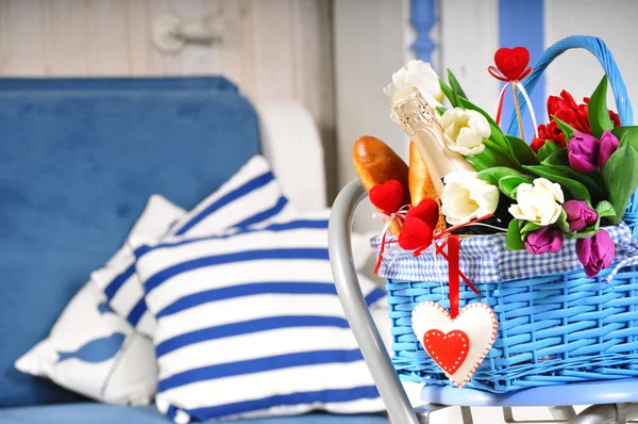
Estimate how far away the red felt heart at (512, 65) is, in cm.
160.9
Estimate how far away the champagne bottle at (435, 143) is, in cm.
154.7
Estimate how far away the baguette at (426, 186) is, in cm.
158.4
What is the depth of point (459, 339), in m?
1.512
